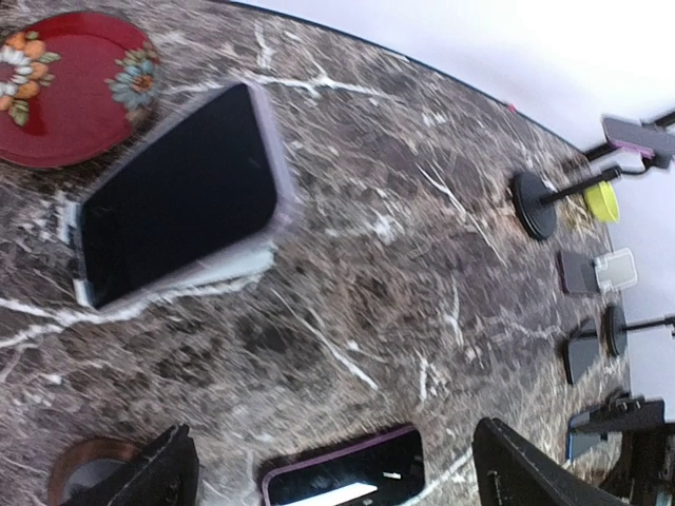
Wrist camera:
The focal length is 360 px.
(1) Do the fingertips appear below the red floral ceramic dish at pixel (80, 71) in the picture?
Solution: yes
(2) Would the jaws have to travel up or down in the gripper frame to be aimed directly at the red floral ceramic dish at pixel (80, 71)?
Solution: up
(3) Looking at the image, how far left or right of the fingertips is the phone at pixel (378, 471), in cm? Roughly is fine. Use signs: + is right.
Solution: 4
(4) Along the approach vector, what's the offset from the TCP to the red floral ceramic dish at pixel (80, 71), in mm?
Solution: 193
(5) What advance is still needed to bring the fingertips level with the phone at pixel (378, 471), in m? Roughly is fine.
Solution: 0.10
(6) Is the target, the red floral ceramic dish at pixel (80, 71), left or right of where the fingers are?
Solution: left
